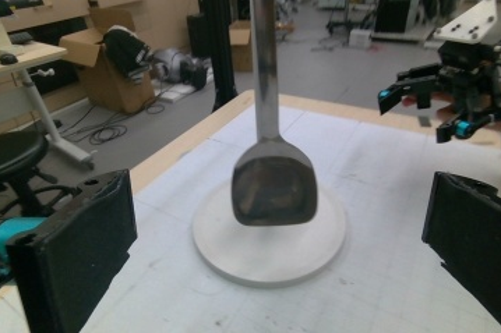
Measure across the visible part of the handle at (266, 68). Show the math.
Actual size ≈ 2.2 cm
Edges: (253, 69), (276, 68)
Apparent size = √((276 − 253)² + (69 − 68)²) = 23 px
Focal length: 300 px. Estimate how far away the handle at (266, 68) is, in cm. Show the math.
Depth = focal length × actual size ÷ apparent size = 300 × 2.2 ÷ 23 = 28.7 cm
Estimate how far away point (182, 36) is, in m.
3.057
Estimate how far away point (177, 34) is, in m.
2.995
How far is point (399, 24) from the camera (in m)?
2.859
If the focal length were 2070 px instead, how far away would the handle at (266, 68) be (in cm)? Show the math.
Depth = focal length × actual size ÷ apparent size = 2070 × 2.2 ÷ 23 = 198.0 cm
